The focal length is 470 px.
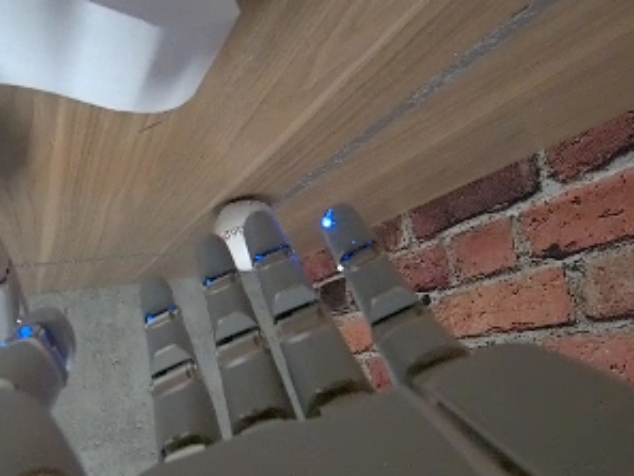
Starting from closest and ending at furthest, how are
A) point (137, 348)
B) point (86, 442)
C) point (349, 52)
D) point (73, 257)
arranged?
point (349, 52), point (73, 257), point (86, 442), point (137, 348)

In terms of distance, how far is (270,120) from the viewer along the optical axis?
0.366 m

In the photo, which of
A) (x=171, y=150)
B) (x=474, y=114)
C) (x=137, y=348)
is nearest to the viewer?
(x=171, y=150)

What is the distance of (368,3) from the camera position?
0.272 metres

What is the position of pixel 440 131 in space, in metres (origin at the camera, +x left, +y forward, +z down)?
(-0.100, 0.487, -0.084)

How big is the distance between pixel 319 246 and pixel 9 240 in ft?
1.861

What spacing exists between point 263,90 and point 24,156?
0.170m

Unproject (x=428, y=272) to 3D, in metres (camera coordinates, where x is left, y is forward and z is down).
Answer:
(-0.147, 0.760, 0.049)

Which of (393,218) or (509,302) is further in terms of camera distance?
(393,218)

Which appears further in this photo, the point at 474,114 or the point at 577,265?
the point at 577,265

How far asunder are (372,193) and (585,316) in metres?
0.247

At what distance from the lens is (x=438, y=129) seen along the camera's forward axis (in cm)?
48.1

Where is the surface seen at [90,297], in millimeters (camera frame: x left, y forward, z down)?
(423, 822, 99)

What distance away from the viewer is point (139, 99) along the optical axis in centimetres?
26.8

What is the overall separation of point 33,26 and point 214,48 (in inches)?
3.75

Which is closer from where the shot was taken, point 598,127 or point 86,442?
point 598,127

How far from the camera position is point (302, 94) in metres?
0.343

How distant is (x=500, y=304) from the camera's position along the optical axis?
67.3 centimetres

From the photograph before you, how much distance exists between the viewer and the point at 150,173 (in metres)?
0.393

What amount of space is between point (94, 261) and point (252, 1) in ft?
1.634

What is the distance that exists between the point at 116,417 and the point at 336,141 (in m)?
0.630

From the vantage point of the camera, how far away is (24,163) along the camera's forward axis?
310mm

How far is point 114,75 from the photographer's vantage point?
0.243 m
